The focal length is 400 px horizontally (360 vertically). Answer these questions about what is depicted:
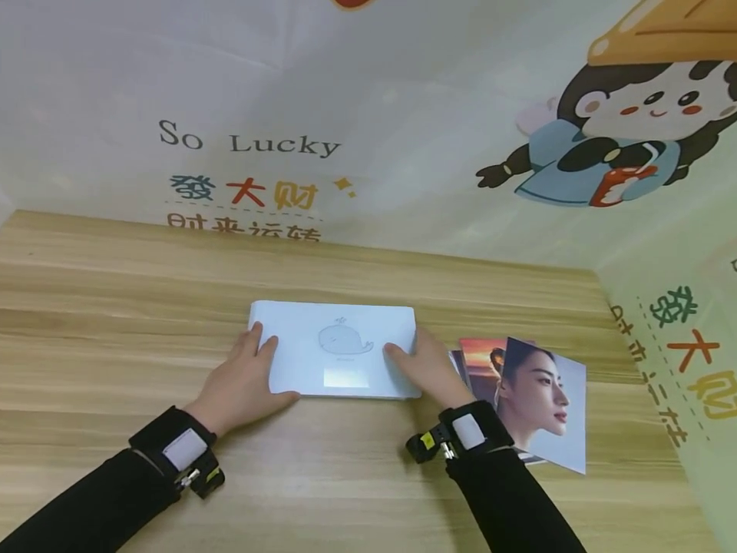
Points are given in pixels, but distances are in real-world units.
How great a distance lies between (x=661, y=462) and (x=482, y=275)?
0.38 metres

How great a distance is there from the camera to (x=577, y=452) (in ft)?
1.79

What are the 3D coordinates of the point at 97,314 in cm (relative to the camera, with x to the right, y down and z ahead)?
(-37.5, 5.8, 52.8)

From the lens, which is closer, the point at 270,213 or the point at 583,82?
the point at 583,82

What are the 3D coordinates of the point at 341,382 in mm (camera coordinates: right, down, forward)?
(-36, 153, 515)

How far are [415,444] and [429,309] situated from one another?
0.25m

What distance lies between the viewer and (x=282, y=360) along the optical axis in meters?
0.52

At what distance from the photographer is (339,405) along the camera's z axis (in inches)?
20.26

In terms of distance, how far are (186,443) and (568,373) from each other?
0.54m

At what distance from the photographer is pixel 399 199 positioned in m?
0.59

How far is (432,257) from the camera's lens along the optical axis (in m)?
0.71

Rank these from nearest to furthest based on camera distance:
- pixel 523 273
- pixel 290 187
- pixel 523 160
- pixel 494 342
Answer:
1. pixel 523 160
2. pixel 290 187
3. pixel 494 342
4. pixel 523 273

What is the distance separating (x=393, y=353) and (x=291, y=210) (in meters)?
0.28

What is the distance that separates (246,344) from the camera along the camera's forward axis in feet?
1.59

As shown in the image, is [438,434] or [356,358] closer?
[438,434]

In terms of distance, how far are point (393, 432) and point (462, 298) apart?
27.2cm

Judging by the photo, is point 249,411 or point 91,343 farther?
point 91,343

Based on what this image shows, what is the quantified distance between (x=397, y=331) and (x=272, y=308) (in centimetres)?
18.0

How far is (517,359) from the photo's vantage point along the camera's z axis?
61.4cm

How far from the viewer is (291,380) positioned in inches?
19.99

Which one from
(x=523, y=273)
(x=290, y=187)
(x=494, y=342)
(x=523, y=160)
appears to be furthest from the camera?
(x=523, y=273)

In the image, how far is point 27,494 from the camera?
380mm

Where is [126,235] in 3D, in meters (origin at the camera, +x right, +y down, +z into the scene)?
(-0.387, -0.072, 0.611)
